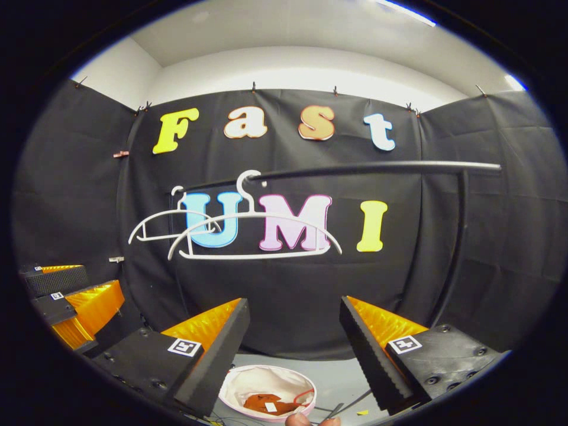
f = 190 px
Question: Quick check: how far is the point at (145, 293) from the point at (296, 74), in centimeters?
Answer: Approximately 195.4 centimeters.

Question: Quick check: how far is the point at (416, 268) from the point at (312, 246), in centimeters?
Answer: Approximately 68.0 centimeters.

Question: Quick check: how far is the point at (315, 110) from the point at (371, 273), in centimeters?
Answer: Approximately 108.6 centimeters.

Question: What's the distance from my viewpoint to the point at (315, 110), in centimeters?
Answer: Approximately 93.5 centimeters.

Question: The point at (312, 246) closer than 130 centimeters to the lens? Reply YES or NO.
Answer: YES

